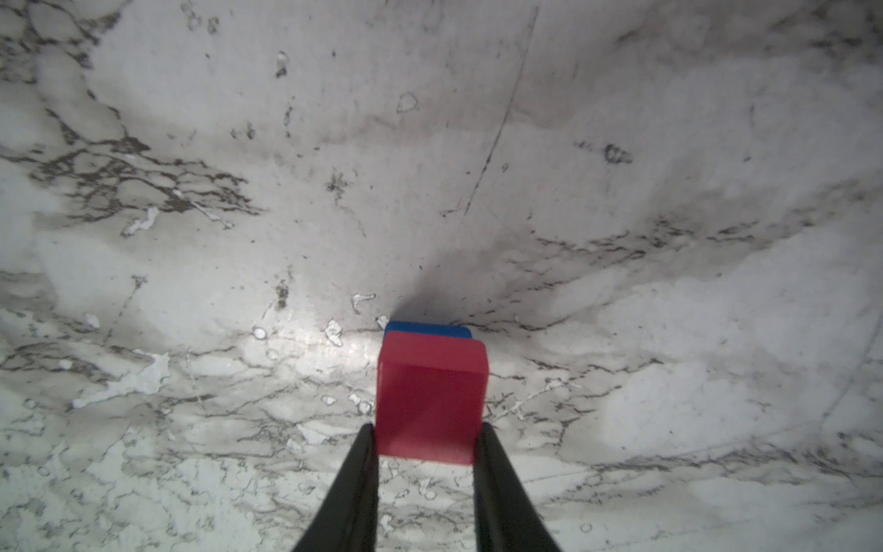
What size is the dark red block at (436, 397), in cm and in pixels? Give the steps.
Real size ≈ 2.9 cm
Edge pixels: (377, 390), (483, 404)
Size in pixels = √((483 − 377)² + (404 − 390)²) = 107 px
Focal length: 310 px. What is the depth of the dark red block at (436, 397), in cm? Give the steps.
Depth = focal length × real size / size in pixels = 310 × 2.9 / 107 = 8.4 cm
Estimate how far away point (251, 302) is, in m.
0.108
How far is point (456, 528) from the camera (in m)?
0.143
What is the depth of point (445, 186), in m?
0.096
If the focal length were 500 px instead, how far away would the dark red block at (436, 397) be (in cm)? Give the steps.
Depth = focal length × real size / size in pixels = 500 × 2.9 / 107 = 13.6 cm
